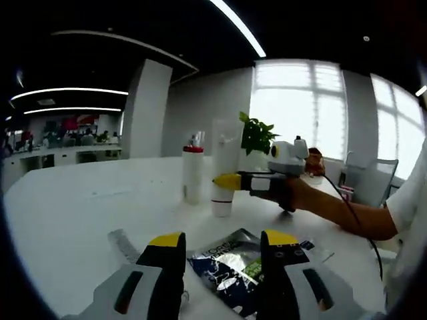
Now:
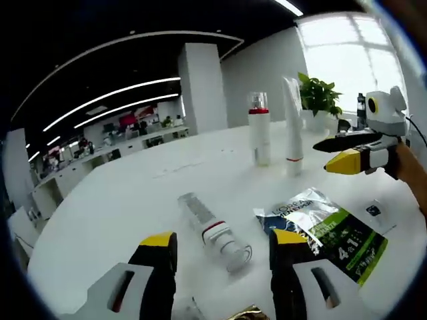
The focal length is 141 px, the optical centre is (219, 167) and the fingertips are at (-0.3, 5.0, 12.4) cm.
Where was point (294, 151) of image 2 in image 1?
[221, 193]
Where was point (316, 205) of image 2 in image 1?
[247, 246]
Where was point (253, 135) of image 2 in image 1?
[185, 171]
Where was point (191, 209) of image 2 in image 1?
[121, 249]
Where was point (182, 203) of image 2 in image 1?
[112, 239]
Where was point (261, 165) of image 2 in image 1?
[189, 203]
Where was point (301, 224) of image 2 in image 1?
[233, 265]
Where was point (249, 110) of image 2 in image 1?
[184, 147]
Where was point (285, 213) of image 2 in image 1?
[215, 255]
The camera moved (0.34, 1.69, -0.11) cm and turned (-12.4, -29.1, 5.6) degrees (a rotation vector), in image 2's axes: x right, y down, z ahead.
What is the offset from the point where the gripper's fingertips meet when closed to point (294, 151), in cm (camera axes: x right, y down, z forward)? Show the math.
In image 1: (221, 193)
Lens distortion: too large to triangulate
Depth by eye ≈ 23.0 cm
Right of the camera ≈ 13.6 cm
Down from the camera ≈ -3.0 cm
From the fingertips = (right, down, depth) − fingertips = (13.6, -3.0, 23.0) − (-0.3, 5.0, 12.4) = (13.9, -8.0, 10.6) cm
If I closed now, would that point be between the fingertips? no
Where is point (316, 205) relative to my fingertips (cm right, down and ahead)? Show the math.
In image 1: (247, 246)
Lens distortion: too large to triangulate
Depth by eye ≈ 15.6 cm
Right of the camera ≈ 13.3 cm
Down from the camera ≈ 5.2 cm
From the fingertips = (right, down, depth) − fingertips = (13.3, 5.2, 15.6) − (-0.3, 5.0, 12.4) = (13.6, 0.2, 3.2) cm
If I closed now, would that point be between the fingertips? no
